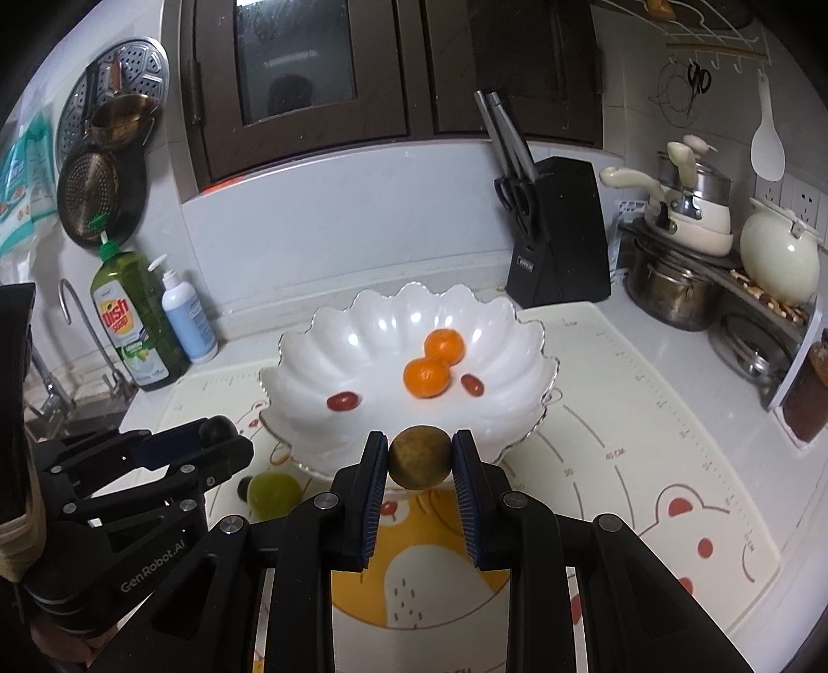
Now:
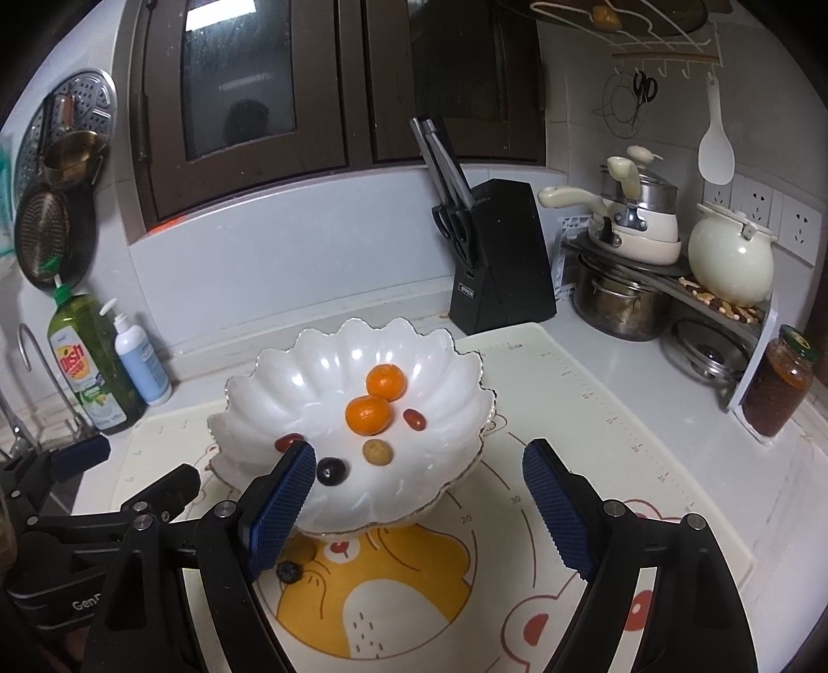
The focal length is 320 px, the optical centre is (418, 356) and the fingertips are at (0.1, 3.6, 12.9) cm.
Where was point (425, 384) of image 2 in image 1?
[484, 351]
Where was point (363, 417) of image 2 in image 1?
[423, 377]
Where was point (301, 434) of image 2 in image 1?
[355, 392]
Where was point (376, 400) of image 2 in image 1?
[437, 362]
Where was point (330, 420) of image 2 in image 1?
[386, 381]
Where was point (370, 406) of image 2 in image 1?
[431, 367]
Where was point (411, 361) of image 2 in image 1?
[471, 327]
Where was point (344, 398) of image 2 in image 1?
[402, 360]
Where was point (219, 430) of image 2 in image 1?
[271, 384]
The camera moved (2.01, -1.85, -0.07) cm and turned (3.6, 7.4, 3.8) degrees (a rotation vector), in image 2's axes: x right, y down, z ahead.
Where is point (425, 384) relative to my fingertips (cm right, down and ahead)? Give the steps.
In image 1: (484, 351)
Lens distortion: too large to triangulate
Depth by eye ≈ 37.2 cm
Right of the camera = (x - centre x) × depth / focal length = (425 - 418) × 37.2 / 320 = 0.8 cm
Down from the camera = (y - centre y) × depth / focal length = (384 - 356) × 37.2 / 320 = 3.3 cm
Offset = (right, down, depth) - fingertips = (0.8, 3.3, 37.2) - (0.1, 3.6, 12.9) = (0.7, -0.3, 24.3) cm
Between the fingers? no
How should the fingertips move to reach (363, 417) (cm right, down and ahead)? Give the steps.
In image 1: (423, 377)
Lens distortion: too large to triangulate
Depth by eye ≈ 31.1 cm
Right of the camera ≈ -5.5 cm
Down from the camera ≈ 6.1 cm
Offset = (right, down, depth) - fingertips = (-5.5, 6.1, 31.1) - (0.1, 3.6, 12.9) = (-5.6, 2.5, 18.2) cm
Between the fingers? no
